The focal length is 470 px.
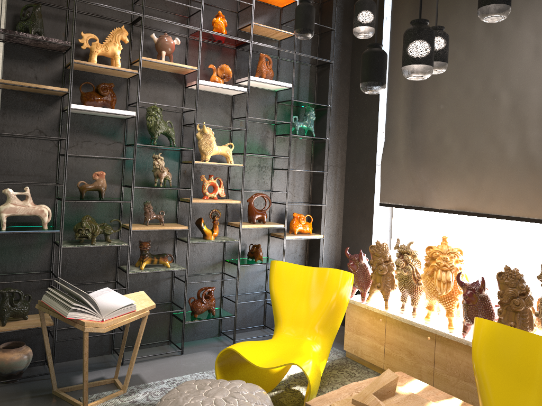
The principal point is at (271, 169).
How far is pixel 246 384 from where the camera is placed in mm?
2595

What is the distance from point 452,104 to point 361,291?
5.76ft

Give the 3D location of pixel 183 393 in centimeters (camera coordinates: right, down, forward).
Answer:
(-46, 119, 248)

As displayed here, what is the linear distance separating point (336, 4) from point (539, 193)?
267cm

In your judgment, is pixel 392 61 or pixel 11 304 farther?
pixel 392 61

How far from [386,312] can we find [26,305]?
2.66 m

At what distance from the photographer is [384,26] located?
15.4 ft

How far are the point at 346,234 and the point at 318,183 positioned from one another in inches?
24.3

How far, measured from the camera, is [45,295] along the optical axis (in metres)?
3.08

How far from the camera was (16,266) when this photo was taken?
345cm

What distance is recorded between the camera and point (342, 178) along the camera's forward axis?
5007mm

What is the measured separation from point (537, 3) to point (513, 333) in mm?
2488

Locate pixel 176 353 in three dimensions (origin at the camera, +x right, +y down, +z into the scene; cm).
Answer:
(-79, 155, 393)

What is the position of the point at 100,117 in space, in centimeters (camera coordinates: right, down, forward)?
(-137, -41, 376)

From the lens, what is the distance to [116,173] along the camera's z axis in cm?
385

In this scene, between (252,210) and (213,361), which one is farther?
(252,210)

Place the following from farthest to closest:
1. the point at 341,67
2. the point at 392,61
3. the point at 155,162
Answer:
1. the point at 341,67
2. the point at 392,61
3. the point at 155,162

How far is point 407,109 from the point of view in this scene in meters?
4.40

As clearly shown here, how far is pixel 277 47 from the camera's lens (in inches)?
173

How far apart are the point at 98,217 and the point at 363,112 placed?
2.76 m

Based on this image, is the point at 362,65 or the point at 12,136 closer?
the point at 362,65

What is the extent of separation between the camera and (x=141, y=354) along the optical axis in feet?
12.7

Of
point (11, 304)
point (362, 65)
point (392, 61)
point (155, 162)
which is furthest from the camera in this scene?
point (392, 61)
